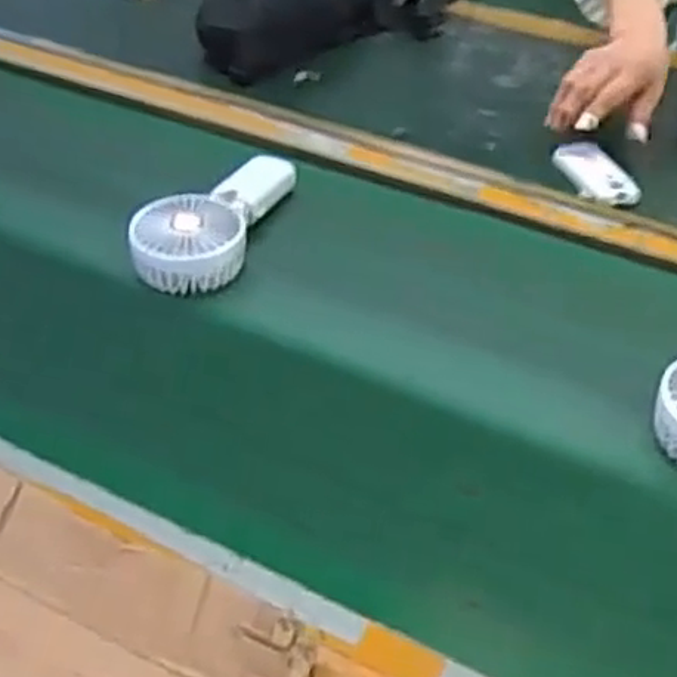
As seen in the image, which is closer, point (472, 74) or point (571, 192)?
point (571, 192)

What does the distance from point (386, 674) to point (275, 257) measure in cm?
38.1

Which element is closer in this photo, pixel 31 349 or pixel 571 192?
pixel 31 349

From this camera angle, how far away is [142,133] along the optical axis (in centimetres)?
92.4

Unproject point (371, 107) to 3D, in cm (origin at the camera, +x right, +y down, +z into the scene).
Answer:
(3.5, -24.1, 99.4)

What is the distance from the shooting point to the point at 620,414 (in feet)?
2.130

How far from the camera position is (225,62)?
99.7cm

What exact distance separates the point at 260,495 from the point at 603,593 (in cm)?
21.3

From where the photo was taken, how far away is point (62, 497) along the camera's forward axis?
1.854ft

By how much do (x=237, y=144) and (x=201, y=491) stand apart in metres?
0.418

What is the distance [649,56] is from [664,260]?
212 millimetres

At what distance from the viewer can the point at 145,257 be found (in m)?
0.736

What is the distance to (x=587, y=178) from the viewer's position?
847 mm

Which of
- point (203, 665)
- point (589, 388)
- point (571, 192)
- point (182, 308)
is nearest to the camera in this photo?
point (203, 665)

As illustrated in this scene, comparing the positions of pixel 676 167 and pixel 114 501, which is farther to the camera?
pixel 676 167

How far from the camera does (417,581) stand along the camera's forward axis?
577mm

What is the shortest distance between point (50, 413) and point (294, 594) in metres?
0.211

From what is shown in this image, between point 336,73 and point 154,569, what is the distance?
669 mm

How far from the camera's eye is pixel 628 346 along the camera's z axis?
69.8 cm

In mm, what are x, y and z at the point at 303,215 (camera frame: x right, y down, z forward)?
(-30, -108, 842)

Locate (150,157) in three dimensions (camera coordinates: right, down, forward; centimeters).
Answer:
(-17.3, -16.7, 88.5)

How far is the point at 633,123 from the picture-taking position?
2.899ft

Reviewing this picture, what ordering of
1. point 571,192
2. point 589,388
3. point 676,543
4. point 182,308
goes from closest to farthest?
1. point 676,543
2. point 589,388
3. point 182,308
4. point 571,192
